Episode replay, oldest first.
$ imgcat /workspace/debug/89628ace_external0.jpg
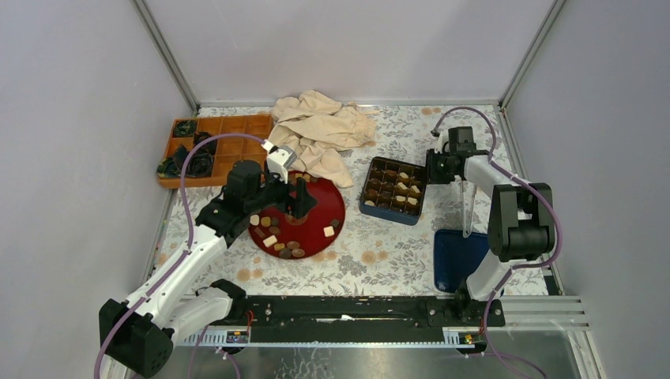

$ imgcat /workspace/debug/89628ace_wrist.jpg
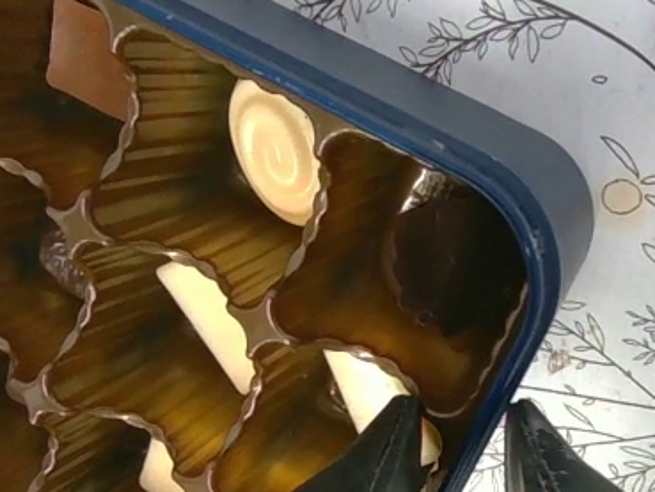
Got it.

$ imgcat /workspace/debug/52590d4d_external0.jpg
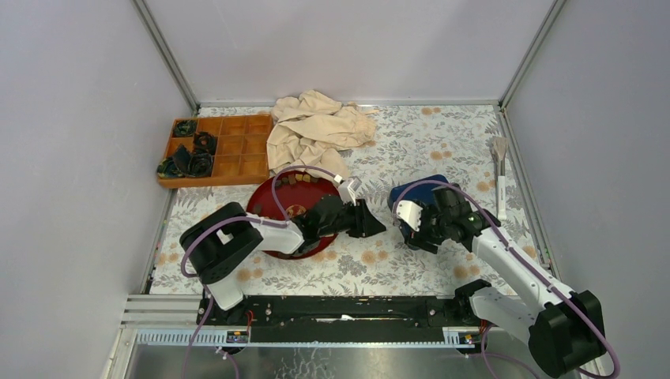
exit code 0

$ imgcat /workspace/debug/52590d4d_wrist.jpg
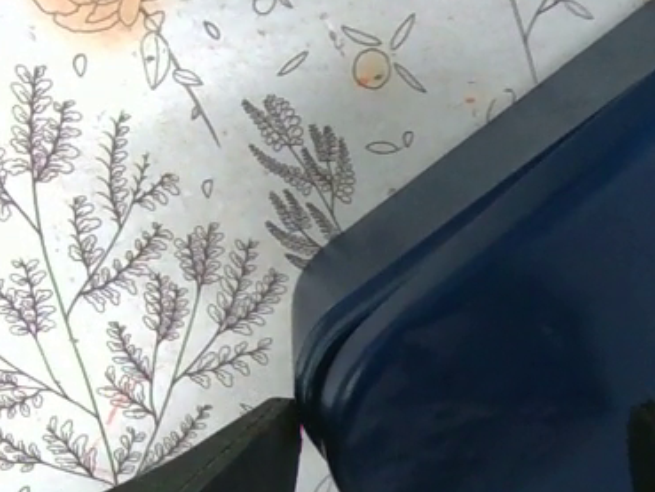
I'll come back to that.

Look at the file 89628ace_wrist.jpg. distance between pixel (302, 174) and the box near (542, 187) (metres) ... 0.057
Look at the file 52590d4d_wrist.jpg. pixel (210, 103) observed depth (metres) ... 0.190
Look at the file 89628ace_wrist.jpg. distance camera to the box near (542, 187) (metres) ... 0.127
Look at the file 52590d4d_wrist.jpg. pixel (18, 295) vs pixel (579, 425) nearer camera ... pixel (579, 425)
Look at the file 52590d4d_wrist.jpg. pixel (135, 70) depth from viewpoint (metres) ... 0.188
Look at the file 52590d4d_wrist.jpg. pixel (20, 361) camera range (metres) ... 0.201
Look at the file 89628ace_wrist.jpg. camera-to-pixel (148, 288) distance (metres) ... 0.188
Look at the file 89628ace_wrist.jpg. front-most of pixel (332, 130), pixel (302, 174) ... pixel (332, 130)
